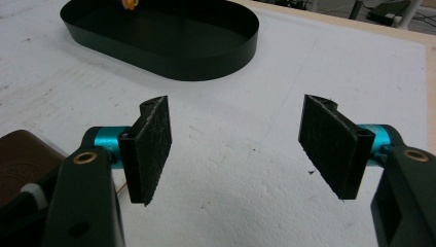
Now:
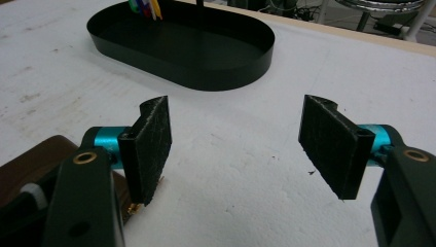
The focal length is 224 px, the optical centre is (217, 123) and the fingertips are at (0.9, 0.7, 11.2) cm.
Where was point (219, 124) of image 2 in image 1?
[198, 115]
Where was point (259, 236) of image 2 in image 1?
[235, 234]
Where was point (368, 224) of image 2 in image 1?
[351, 219]
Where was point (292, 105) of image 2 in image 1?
[276, 95]
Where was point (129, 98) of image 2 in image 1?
[104, 89]
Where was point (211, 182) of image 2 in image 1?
[186, 177]
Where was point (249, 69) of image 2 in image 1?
[232, 58]
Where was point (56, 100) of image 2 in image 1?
[25, 92]
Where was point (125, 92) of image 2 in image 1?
[101, 83]
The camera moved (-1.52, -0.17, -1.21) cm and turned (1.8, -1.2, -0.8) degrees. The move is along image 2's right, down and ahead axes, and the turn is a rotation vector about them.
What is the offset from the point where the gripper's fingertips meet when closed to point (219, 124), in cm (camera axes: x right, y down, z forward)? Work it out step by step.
Match in image 1: (198, 115)
Lens distortion: small
Without the rotation = (198, 115) rotated by (-1.8, 1.2, 0.8) degrees = (203, 122)
Parallax in x = 203 − 219 = -16 px
Pixels from centre = 203 − 217 = -14 px
Depth = (focal length × move right − pixels from centre × move ahead) / parallax = (224 × (-1.52) − (-14) × (-1.21)) / (-16) = (-340.48 − 16.94) / (-16) = -357.42 / (-16) = 22.3 cm
Right of the camera = (x − centre x) × depth / focal length = (219 − 217) × 22.3 / 224 = 0.2 cm
Down from the camera = (y − centre y) × depth / focal length = (124 − 123) × 22.3 / 224 = 0.1 cm
From the fingertips = (right, down, depth) − fingertips = (0.2, 0.1, 22.3) − (0.9, 0.7, 11.2) = (-0.7, -0.6, 11.1) cm
Between the fingers? no
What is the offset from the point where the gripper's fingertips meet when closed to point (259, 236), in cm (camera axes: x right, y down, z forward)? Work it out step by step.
Match in image 1: (235, 234)
Lens distortion: small
Without the rotation = (235, 234) rotated by (-1.8, 1.2, 0.8) degrees = (238, 243)
Parallax in x = 238 − 259 = -21 px
Pixels from centre = 238 − 217 = 21 px
Depth = (focal length × move right − pixels from centre × move ahead) / parallax = (224 × (-1.52) − 21 × (-1.21)) / (-21) = (-340.48 − (-25.41)) / (-21) = -315.07 / (-21) = 15.0 cm
Right of the camera = (x − centre x) × depth / focal length = (259 − 217) × 15.0 / 224 = 2.8 cm
Down from the camera = (y − centre y) × depth / focal length = (236 − 123) × 15.0 / 224 = 7.6 cm
From the fingertips = (right, down, depth) − fingertips = (2.8, 7.6, 15.0) − (0.9, 0.7, 11.2) = (1.9, 6.9, 3.8) cm
Between the fingers? no
